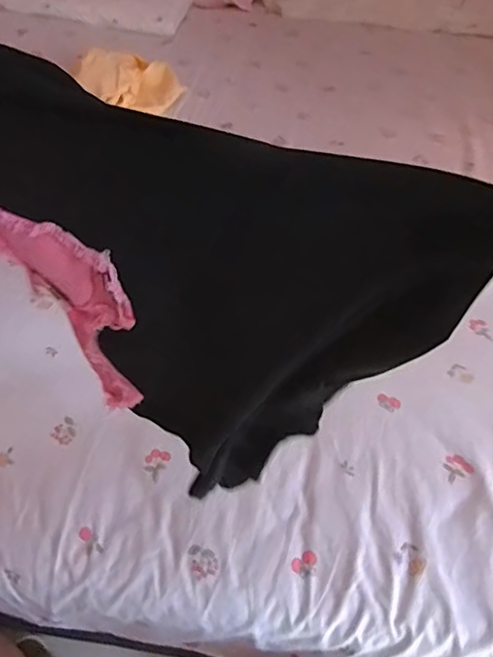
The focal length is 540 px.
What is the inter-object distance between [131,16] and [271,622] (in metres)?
1.336

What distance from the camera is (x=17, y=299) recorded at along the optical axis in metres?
0.767

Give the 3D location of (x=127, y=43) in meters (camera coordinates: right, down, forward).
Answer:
(-0.294, -0.704, 1.299)

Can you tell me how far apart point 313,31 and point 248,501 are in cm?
129.3

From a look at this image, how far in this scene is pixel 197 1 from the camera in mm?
1477

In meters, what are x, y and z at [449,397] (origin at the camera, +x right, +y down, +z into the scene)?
(0.258, 0.088, 0.733)

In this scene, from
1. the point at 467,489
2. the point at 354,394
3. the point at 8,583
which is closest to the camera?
the point at 8,583

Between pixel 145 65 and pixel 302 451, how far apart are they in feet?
3.008

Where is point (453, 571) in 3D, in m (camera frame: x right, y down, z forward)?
(0.210, 0.249, 0.592)

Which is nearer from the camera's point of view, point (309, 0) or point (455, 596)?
point (455, 596)

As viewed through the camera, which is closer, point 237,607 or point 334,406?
point 237,607

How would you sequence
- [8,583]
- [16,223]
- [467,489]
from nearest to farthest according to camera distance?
[16,223]
[8,583]
[467,489]

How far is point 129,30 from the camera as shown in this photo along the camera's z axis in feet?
4.308

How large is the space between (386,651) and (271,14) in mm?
1513

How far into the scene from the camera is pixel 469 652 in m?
0.564

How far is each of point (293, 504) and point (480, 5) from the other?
1.445m

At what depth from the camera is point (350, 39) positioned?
1426 mm

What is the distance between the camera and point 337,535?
60.1cm

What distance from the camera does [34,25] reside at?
127.9cm

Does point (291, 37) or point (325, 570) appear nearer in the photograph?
point (325, 570)

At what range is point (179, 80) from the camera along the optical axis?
1.181 m

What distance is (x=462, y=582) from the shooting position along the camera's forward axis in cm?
58.5

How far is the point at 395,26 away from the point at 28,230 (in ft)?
4.934
